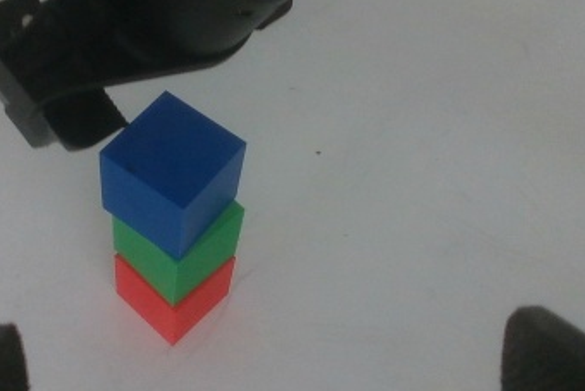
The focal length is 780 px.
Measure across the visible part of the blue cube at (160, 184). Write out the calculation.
True span ≈ 6.6 cm
Endpoints: (131, 226), (207, 119)
Span in pixels = √((207 - 131)² + (226 - 119)²) = 131 px
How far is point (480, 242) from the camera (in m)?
0.541
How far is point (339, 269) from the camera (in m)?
0.523
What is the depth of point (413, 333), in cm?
50.1
